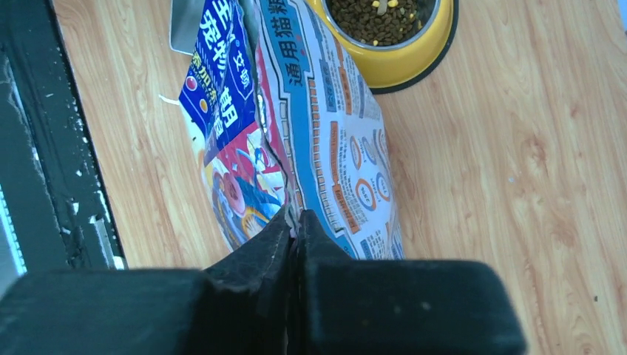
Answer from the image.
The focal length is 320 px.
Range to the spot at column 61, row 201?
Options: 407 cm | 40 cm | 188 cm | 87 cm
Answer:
40 cm
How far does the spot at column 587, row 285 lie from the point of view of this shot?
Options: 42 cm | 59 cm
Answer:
42 cm
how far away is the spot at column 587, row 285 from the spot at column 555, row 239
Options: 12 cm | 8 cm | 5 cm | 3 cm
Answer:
8 cm
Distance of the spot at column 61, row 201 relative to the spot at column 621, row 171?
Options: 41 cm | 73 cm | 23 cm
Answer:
73 cm
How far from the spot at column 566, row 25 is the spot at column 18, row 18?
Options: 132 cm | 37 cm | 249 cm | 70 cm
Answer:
70 cm
